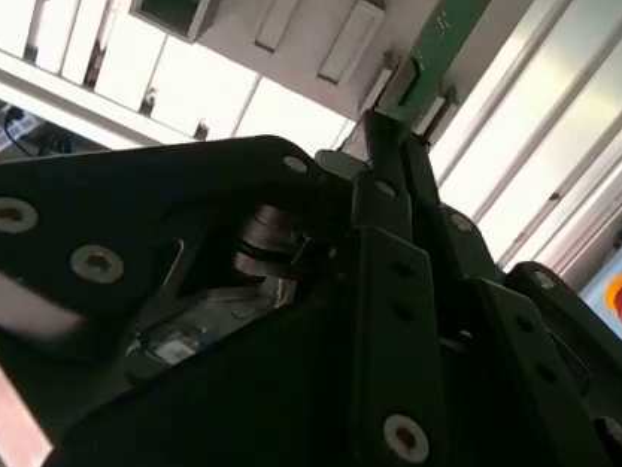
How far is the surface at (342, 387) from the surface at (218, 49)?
12.7 inches.
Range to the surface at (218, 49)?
14.2 inches.
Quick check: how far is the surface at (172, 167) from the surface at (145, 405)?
1.8 inches.
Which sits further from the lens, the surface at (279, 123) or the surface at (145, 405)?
The surface at (279, 123).
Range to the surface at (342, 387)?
2.9 inches.
